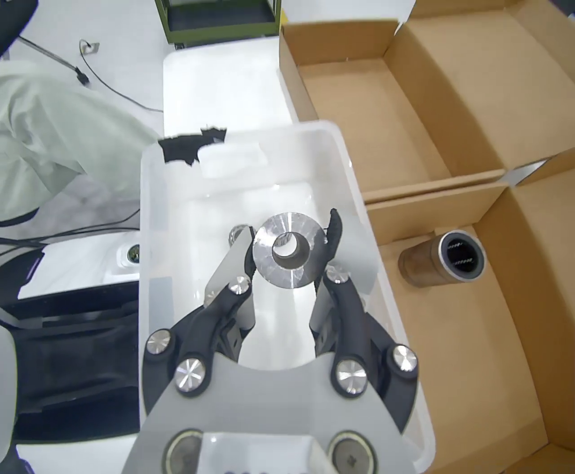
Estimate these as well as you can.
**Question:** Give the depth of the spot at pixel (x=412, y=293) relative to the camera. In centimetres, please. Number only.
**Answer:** 25.6

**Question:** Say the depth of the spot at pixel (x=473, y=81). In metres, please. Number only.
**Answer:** 0.281

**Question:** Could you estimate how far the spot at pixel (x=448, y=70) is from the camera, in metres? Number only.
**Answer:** 0.292

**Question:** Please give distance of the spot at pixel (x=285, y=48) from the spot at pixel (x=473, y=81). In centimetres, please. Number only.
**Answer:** 27.6

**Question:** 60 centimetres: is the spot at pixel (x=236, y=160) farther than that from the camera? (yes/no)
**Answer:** No.

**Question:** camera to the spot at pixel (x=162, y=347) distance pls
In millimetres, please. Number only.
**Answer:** 71

